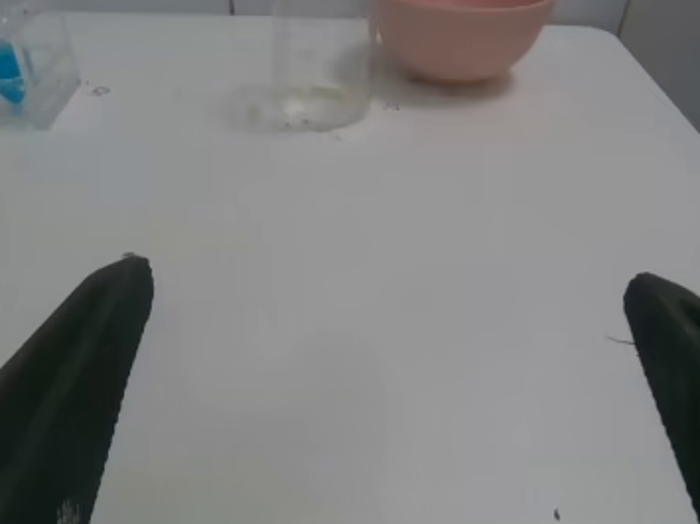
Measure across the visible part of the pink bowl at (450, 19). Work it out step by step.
Physical span ~ 12.6 cm
Opposite edges: (375, 15), (542, 25)
Span in pixels = sqrt((542 - 375)**2 + (25 - 15)**2) = 167 px
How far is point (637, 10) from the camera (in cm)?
64.9
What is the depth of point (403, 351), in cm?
30.5
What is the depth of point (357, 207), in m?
0.395
